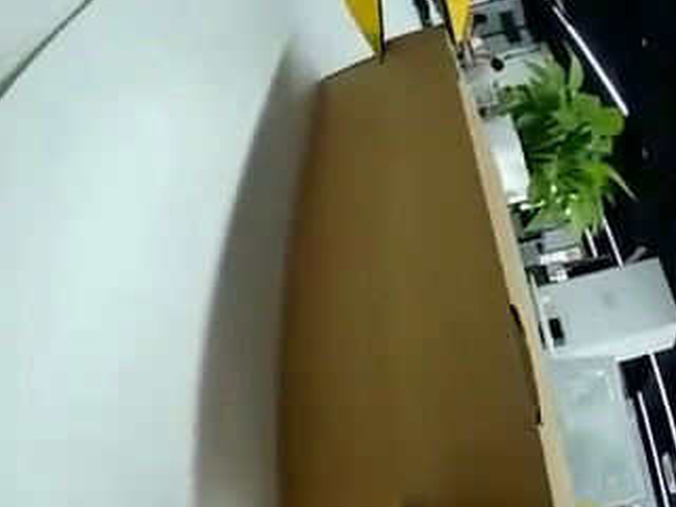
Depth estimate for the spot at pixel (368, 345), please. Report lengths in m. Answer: around 0.156 metres
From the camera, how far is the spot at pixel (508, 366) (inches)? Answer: around 4.8 inches
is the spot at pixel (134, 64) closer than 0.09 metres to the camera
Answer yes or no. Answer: no
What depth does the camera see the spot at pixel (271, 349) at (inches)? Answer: around 6.9 inches
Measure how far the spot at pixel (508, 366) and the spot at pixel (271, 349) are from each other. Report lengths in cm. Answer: around 9.5 centimetres
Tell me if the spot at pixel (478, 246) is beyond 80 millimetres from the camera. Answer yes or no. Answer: yes
